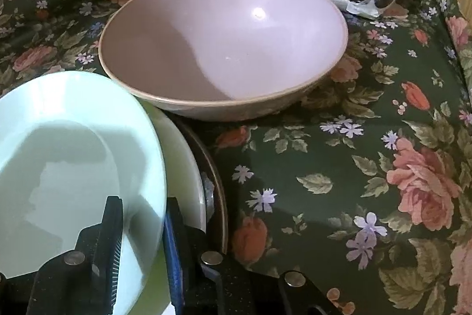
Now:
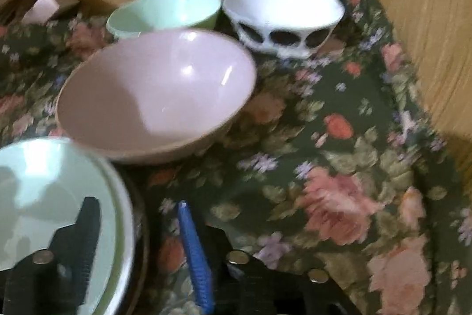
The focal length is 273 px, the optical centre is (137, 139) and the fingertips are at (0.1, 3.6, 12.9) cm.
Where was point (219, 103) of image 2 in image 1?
[302, 56]
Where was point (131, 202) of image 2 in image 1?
[198, 167]
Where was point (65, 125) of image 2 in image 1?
[110, 67]
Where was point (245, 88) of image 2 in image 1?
[336, 41]
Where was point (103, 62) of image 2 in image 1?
[150, 1]
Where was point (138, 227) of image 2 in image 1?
[210, 199]
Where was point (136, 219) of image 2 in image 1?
[206, 188]
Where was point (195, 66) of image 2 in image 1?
[267, 11]
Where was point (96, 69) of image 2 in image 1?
[143, 9]
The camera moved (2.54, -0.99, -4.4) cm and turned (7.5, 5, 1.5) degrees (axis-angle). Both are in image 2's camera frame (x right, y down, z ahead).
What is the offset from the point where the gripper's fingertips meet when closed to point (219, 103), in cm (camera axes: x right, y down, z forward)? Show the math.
Same point in image 1: (302, 56)
Lens distortion: too large to triangulate
Depth by eye ≈ 21.6 cm
Right of the camera ≈ 6.7 cm
Down from the camera ≈ -3.0 cm
Offset = (right, down, depth) - fingertips = (6.7, -3.0, 21.6) - (0.1, 3.6, 12.9) = (6.6, -6.6, 8.7) cm
Between the fingers? no
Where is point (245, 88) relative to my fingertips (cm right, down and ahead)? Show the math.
Same point in image 1: (336, 41)
Lens distortion: too large to triangulate
Depth by eye ≈ 17.1 cm
Right of the camera ≈ 7.3 cm
Down from the camera ≈ -3.5 cm
Offset = (right, down, depth) - fingertips = (7.3, -3.5, 17.1) - (0.1, 3.6, 12.9) = (7.2, -7.1, 4.2) cm
Between the fingers? no
